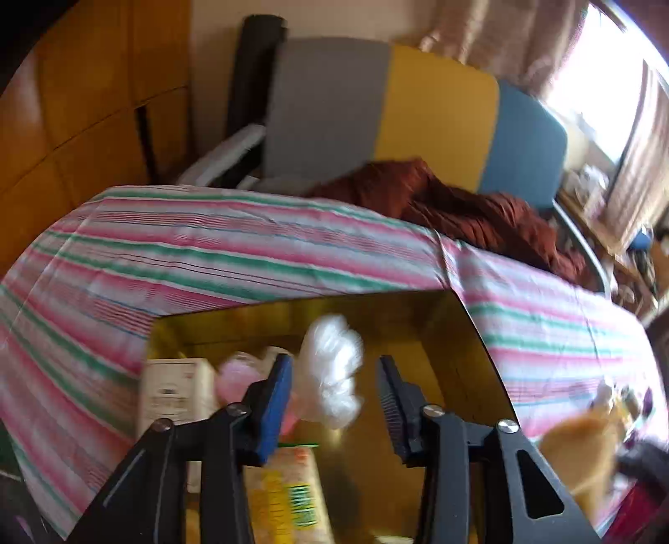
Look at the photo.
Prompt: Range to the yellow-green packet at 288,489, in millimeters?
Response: 135 millimeters.

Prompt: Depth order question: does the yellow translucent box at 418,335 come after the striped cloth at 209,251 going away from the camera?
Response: No.

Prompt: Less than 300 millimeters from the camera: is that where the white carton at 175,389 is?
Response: Yes.

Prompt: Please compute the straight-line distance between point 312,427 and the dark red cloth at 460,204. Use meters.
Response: 0.478 meters.

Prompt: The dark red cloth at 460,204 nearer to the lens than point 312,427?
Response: No.

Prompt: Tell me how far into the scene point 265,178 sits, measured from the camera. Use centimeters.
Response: 83.6 centimeters.

